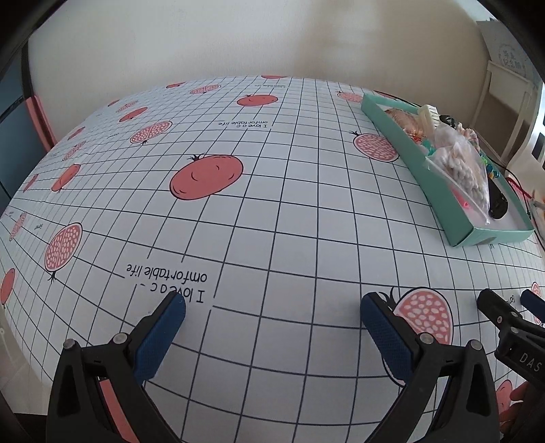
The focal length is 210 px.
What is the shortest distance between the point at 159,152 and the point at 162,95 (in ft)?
1.16

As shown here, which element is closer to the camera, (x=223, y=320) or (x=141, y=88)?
(x=223, y=320)

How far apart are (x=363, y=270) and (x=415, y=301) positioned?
45mm

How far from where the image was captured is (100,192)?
0.18 metres

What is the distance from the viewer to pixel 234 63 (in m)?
0.46

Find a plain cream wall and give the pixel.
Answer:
(238,41)

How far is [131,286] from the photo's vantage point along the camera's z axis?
11.9 cm

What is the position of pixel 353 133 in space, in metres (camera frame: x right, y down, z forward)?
(0.107, -0.133, 0.237)

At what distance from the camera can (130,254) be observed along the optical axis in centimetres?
13.4

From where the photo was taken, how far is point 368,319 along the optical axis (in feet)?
0.32

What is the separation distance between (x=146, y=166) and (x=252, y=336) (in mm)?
212

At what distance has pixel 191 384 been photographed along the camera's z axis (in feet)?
0.28

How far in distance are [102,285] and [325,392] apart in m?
0.17

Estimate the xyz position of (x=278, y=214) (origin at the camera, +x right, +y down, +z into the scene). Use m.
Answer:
(0.005, -0.014, 0.154)

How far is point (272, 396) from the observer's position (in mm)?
85

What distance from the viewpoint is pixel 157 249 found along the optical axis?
5.39 inches

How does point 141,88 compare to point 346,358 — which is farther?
point 141,88

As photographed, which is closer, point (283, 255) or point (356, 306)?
point (356, 306)
